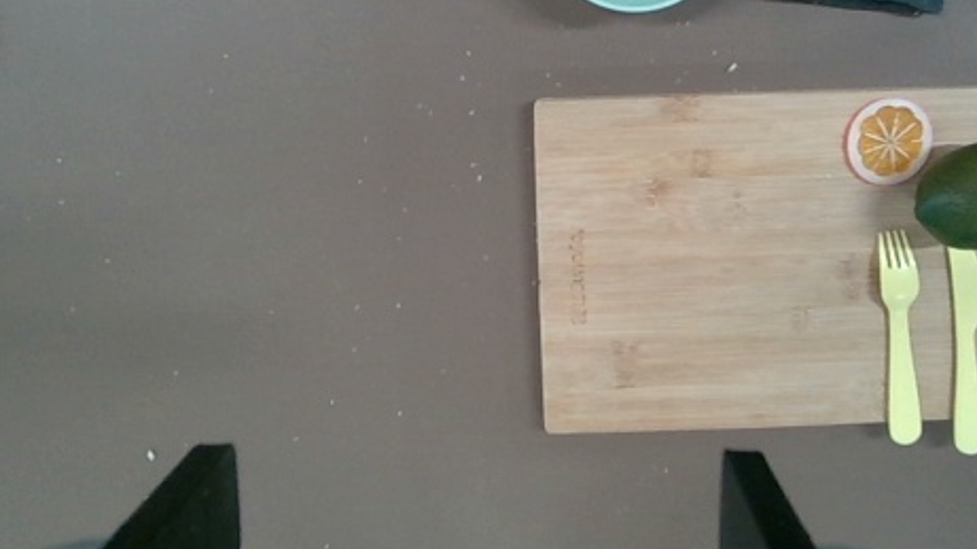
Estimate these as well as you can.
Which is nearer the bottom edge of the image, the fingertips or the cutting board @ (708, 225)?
the fingertips
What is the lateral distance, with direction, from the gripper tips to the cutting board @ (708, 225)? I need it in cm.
right: 13
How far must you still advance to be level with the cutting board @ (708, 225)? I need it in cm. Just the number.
39
